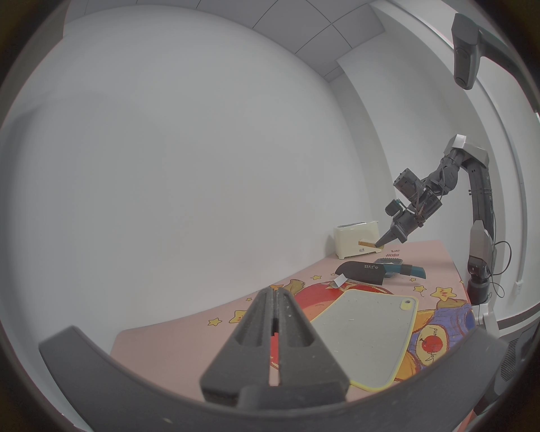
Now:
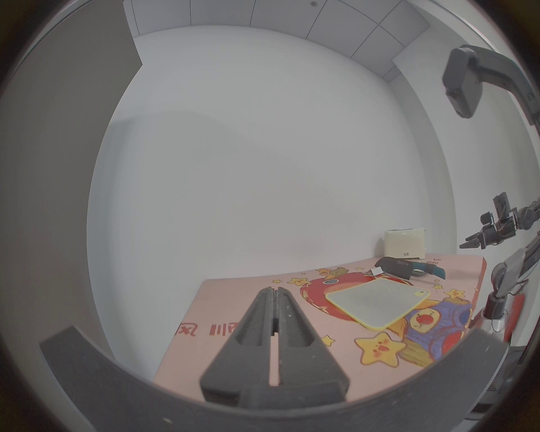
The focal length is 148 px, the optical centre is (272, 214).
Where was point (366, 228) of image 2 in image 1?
[314, 227]
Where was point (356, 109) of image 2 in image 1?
[297, 99]
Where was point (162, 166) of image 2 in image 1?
[49, 169]
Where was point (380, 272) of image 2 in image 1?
[344, 280]
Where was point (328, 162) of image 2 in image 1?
[265, 153]
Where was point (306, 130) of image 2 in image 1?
[238, 114]
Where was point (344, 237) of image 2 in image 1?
[291, 242]
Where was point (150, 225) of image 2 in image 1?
out of view
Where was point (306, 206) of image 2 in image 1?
[241, 209]
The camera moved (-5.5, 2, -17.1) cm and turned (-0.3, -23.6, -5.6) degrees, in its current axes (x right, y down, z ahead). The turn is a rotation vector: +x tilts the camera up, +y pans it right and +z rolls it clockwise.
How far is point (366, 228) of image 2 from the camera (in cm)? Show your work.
In image 1: (314, 227)
Lens distortion: too large to triangulate
Estimated depth ≈ 78.1 cm
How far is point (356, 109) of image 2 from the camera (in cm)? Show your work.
In image 1: (297, 99)
Lens distortion: too large to triangulate
Estimated depth ≈ 89.6 cm
